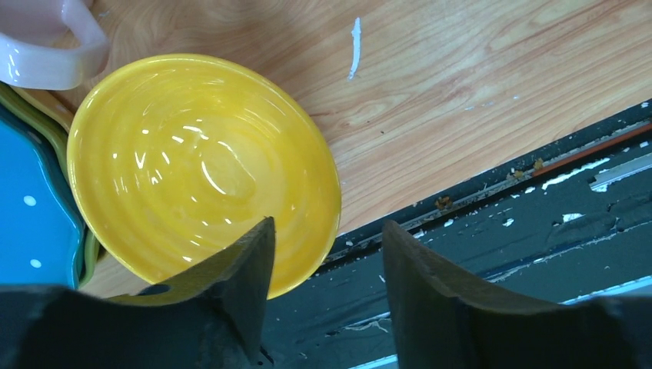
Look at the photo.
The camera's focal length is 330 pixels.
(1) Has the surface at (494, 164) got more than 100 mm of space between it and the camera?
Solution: Yes.
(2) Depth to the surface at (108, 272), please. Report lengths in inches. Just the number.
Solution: 11.1
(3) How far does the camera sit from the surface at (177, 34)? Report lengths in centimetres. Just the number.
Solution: 18.9
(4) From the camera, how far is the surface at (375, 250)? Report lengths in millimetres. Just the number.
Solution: 261
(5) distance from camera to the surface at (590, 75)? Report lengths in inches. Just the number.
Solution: 7.5
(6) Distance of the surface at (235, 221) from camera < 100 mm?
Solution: No.
